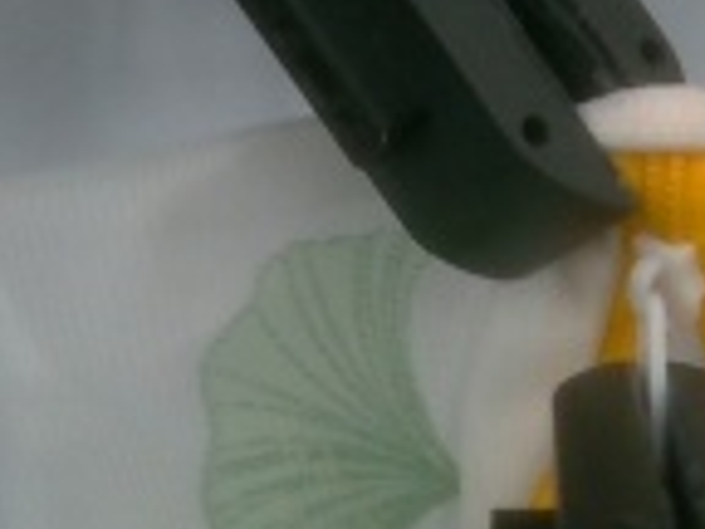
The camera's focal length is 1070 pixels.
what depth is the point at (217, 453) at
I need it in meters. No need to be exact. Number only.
0.17
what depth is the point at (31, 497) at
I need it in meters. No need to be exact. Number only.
0.18
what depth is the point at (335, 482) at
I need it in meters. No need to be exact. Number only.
0.16
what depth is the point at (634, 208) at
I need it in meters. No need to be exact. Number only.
0.11
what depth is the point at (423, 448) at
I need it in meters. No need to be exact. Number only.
0.15
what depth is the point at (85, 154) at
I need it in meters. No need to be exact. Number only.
0.21
